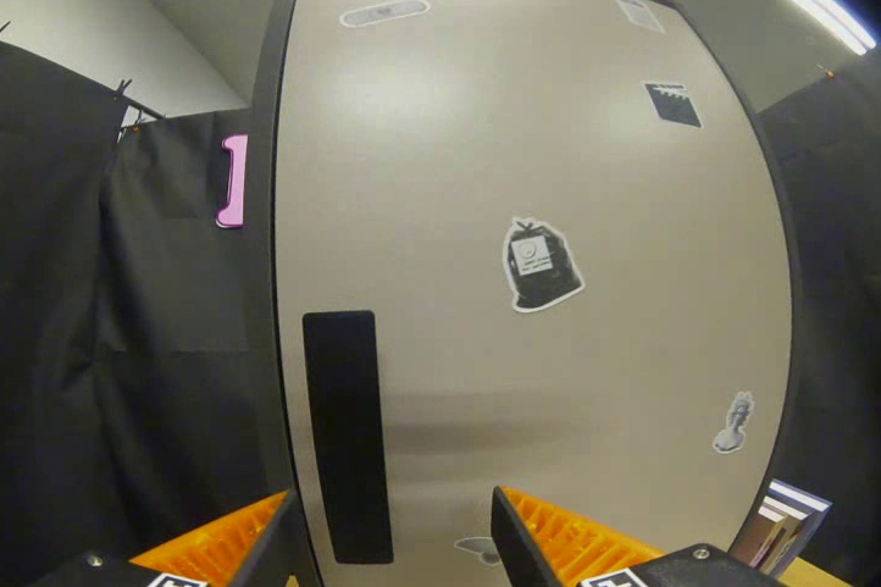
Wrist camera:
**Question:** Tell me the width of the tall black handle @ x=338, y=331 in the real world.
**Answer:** 3.2 cm

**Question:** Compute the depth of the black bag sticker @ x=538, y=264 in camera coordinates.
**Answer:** 18.7 cm

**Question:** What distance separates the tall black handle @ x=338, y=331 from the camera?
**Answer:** 17.5 cm

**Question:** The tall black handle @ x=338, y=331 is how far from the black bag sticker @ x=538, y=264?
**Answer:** 10.3 cm

